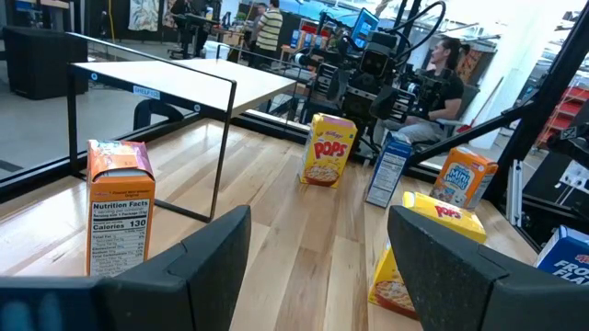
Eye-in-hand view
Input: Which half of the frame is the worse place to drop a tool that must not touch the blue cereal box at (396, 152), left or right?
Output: right
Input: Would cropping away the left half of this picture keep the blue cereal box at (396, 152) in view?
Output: yes
